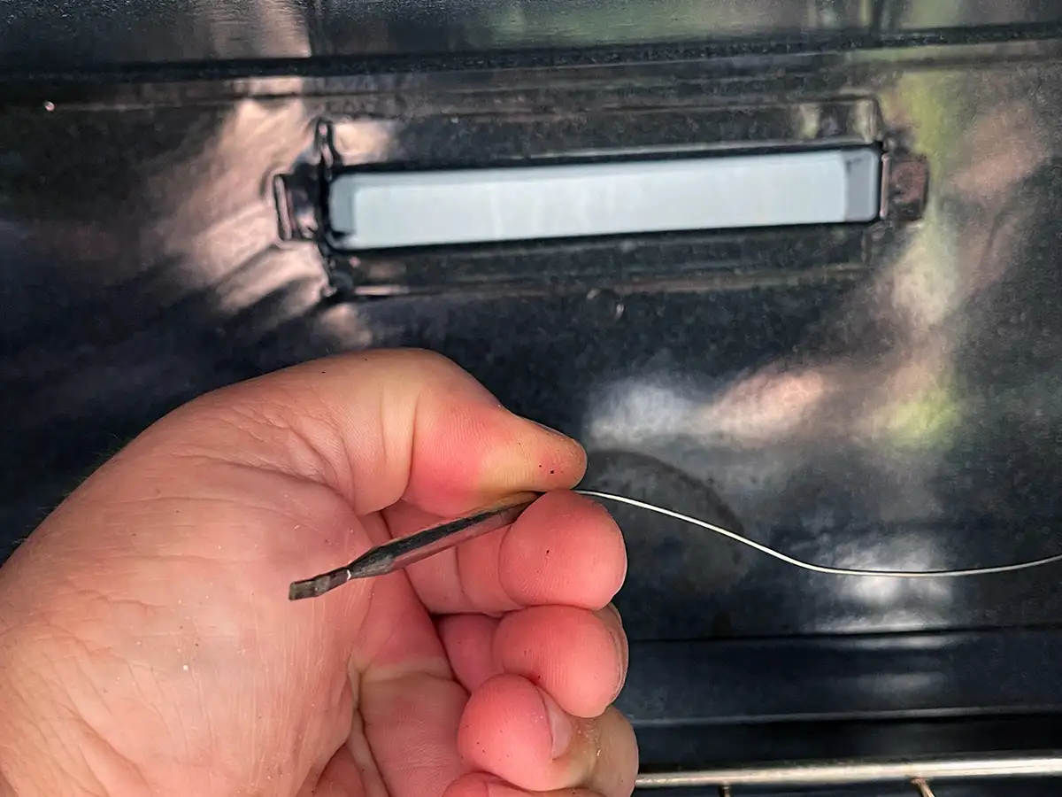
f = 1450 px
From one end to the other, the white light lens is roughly 0.113m.
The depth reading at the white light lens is 0.299m.
